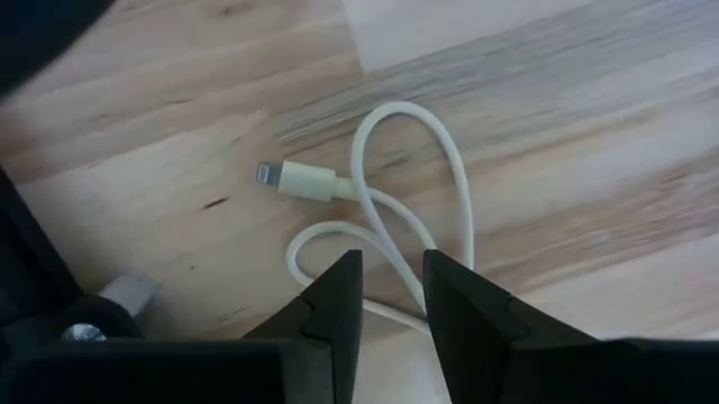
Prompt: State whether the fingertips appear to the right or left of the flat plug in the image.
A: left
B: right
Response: B

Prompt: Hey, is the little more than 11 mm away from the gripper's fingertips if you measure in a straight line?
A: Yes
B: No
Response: A

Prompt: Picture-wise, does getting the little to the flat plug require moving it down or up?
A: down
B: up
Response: B

